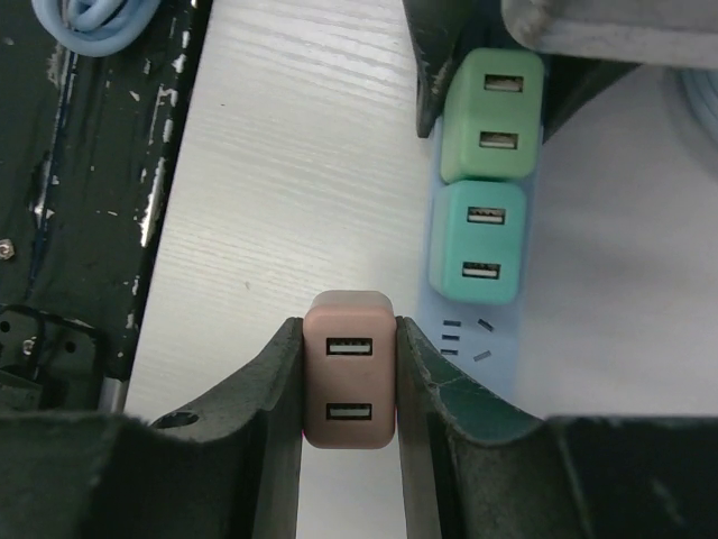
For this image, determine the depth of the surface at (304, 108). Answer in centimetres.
Around 23.9 centimetres.
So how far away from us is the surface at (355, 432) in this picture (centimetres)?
Around 13.0 centimetres.
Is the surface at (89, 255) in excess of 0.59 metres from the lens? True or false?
False.
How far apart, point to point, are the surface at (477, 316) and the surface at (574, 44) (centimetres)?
Around 14.7 centimetres.
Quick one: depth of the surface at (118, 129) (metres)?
Around 0.251 metres.
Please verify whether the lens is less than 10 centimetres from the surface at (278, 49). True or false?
False.
